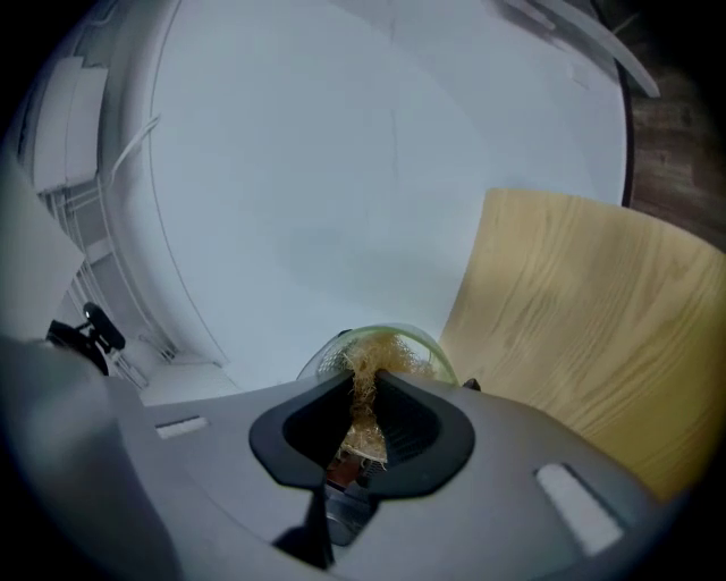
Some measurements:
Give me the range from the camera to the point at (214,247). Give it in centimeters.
Around 56.0 cm.
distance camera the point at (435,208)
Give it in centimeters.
That's 39.2 cm.
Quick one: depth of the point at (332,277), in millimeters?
Maybe 546 mm.
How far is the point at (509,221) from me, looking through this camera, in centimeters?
The camera is 26.7 cm from the point at (509,221).
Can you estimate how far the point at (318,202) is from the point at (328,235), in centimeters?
Straight line: 9.6 cm.
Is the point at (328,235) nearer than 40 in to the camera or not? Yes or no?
yes
